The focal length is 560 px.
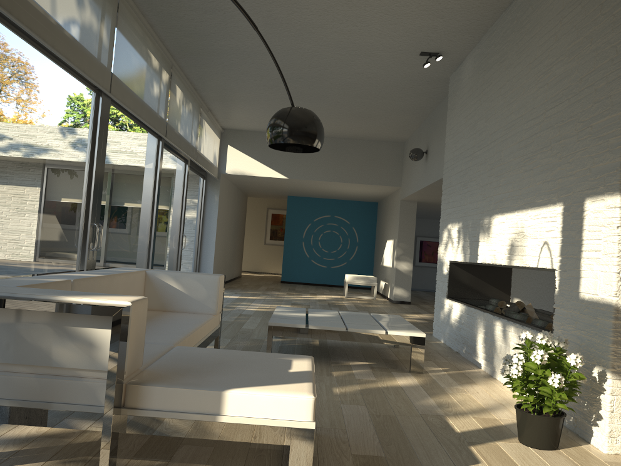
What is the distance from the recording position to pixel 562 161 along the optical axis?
11.3ft

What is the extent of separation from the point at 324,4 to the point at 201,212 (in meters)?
6.14

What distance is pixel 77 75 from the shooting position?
4226 millimetres

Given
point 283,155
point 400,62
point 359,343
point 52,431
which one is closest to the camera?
point 52,431

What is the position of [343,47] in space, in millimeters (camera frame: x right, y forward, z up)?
(348, 5857, 1967)

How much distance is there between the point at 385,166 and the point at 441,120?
2984 millimetres

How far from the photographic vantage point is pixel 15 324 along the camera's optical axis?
1977 mm

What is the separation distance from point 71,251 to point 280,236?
1339cm

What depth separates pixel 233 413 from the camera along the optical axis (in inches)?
78.0

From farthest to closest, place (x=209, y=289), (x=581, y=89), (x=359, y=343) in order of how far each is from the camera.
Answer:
(x=359, y=343) > (x=209, y=289) > (x=581, y=89)

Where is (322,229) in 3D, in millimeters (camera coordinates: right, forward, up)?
(306, 13926, 87)

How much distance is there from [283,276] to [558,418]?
1134 centimetres

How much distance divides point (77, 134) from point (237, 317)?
3182 mm

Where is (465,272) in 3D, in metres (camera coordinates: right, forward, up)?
(1.67, 5.98, -0.42)

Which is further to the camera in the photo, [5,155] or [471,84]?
[471,84]

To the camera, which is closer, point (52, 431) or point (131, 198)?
point (52, 431)

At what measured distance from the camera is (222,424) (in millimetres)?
1971

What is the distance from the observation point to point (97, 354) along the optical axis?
77.8 inches

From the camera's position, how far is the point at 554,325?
3.37 meters

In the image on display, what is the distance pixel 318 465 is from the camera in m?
2.31

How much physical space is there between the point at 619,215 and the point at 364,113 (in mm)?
6074

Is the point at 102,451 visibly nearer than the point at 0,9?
Yes

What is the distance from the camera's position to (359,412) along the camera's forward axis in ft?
10.3
